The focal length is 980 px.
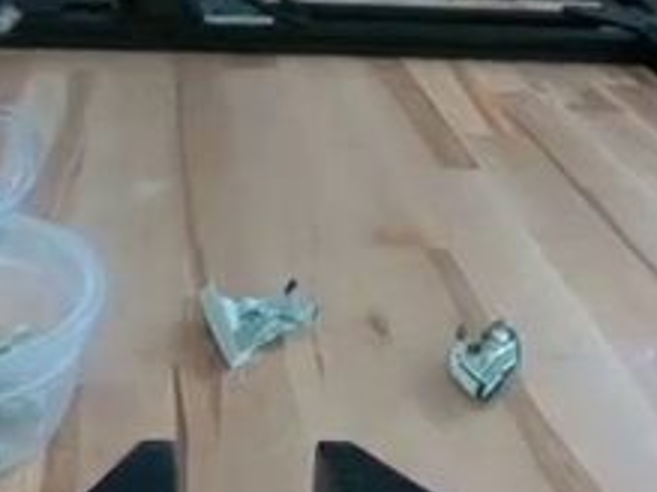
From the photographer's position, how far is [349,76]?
2.252 ft

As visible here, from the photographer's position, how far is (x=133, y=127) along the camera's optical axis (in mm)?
566

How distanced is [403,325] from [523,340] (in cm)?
4.8

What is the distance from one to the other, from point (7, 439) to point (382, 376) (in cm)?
14.4

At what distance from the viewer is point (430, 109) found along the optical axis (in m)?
0.64

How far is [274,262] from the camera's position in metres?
0.44

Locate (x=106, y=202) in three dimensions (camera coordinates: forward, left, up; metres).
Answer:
(0.473, 0.110, 0.022)

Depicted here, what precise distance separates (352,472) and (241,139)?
482 mm

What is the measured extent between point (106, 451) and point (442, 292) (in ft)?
0.58

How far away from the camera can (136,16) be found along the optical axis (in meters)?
0.69

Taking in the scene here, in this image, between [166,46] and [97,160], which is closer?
[97,160]

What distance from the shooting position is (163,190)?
19.47 inches

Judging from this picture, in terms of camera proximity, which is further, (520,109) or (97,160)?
(520,109)

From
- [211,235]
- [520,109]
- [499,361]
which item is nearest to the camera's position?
[499,361]

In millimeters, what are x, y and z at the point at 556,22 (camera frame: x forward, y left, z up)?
(785, -167, 167)

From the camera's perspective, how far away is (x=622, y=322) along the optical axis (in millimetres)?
427

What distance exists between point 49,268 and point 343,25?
450mm

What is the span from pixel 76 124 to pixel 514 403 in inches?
12.58

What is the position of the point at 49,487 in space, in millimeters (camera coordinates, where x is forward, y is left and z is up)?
(290, 87, -75)

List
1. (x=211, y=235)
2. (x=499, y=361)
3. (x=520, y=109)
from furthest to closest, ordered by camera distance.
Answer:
(x=520, y=109), (x=211, y=235), (x=499, y=361)

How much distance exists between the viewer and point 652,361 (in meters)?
0.40

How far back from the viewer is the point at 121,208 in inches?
18.58

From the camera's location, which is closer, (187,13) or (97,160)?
(97,160)
